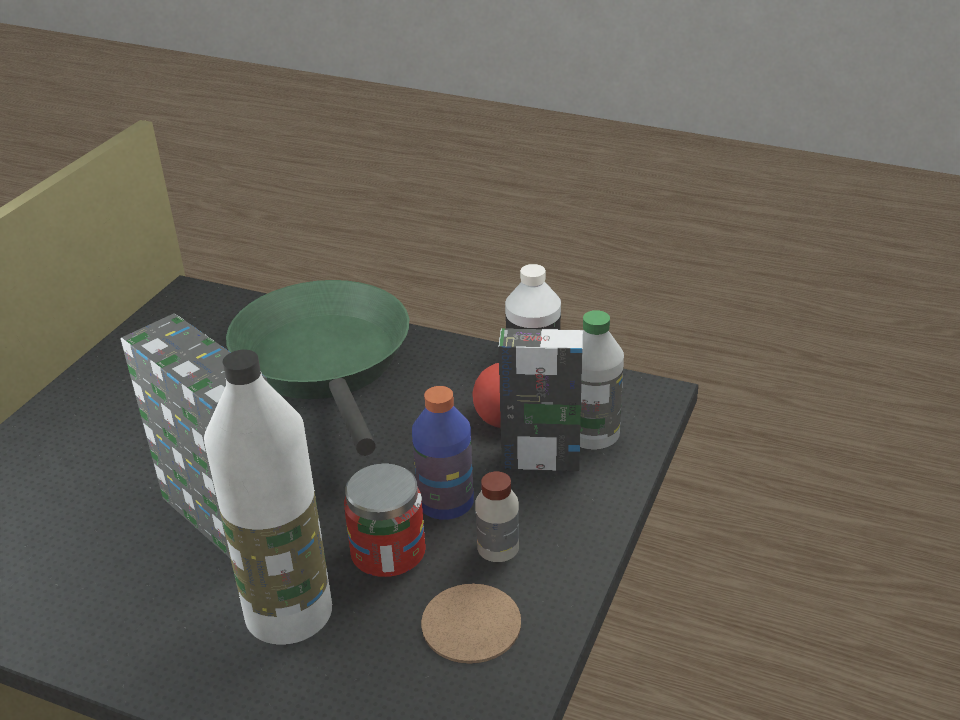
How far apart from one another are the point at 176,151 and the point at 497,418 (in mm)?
3304

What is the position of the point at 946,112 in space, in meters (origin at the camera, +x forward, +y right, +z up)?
(3.805, 1.594, 0.846)

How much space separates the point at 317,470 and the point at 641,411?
1.312ft

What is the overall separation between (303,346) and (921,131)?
306.5cm

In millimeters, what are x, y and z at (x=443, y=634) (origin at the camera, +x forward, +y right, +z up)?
(1088, -36, -268)

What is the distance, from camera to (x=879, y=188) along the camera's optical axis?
12.594 ft

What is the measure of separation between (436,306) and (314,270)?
0.45 metres

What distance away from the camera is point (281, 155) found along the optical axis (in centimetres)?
421.3

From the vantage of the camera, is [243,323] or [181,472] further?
[243,323]

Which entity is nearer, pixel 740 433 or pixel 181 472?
pixel 181 472

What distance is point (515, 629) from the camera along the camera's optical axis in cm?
109.1

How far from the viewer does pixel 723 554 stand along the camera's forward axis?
8.049 feet

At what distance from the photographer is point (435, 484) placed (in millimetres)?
1197

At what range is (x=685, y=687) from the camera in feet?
7.11

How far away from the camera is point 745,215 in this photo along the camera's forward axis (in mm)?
3712

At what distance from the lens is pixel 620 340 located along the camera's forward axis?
10.302ft

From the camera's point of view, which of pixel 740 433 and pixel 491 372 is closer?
pixel 491 372

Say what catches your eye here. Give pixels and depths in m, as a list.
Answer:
- box [540, 398]: 1.226 m
